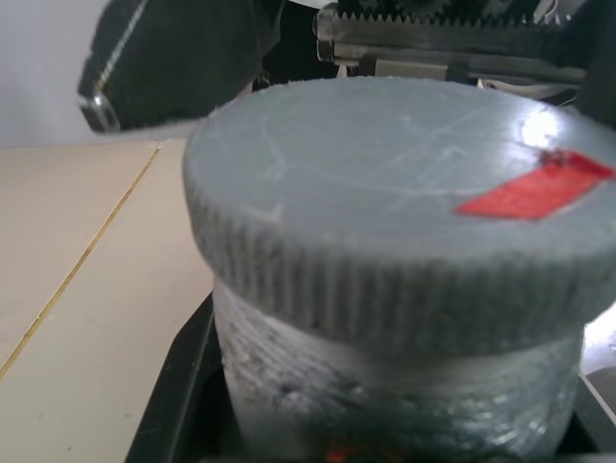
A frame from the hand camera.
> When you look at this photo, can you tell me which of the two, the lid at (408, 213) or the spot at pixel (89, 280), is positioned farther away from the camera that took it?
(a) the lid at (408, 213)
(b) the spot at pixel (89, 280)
(b)
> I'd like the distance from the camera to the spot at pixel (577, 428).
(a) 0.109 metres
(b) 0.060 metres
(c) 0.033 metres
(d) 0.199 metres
(b)
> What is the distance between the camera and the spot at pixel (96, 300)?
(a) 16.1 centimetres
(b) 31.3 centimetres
(b)
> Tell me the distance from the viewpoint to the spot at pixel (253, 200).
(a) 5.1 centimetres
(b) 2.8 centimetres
(a)
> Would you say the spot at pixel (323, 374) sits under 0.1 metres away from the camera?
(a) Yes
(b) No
(a)
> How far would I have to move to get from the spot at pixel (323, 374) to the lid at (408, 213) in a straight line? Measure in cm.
2.5 centimetres
